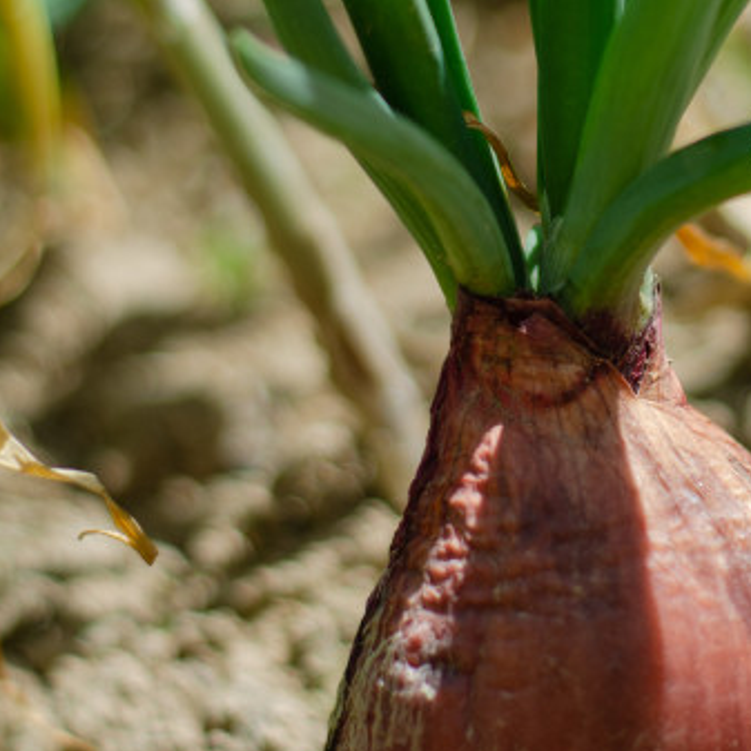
Input: If I'm looking through this camera, how far away is the green onion leaf near (397,163)? I need it in centimeters. Just the number.
Output: 29.0
Input: Checking: how far is the onion from my camera right now? I need it in centimeters. Just the number.
Output: 29.5
